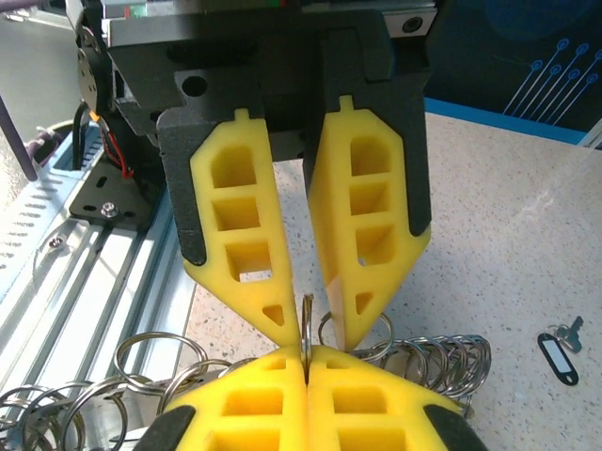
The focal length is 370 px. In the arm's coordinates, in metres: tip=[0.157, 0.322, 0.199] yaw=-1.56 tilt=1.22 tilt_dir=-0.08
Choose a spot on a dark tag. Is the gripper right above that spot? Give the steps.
Dark tag: pixel (562, 353)
Where the gripper would land: below the image
Error right in the image ≈ 0.292 m
Error up in the image ≈ 0.109 m
Image right, in the arm's axes = (cos(yaw), sin(yaw)) = (cos(-1.56), sin(-1.56)) = (0.011, -1.000)
Image up, in the arm's axes = (-sin(yaw), cos(yaw)) = (1.000, 0.011)
Move = error right * image right + error up * image up = 0.292 * (0.011, -1.000) + 0.109 * (1.000, 0.011) = (0.112, -0.291) m
Goal = tip + move = (0.157, 0.322) + (0.112, -0.291) = (0.269, 0.031) m
Distance to move = sqrt(0.112^2 + (-0.291)^2) = 0.312 m
Lined up (within 0.02 m)? 0.312 >= 0.02, so no
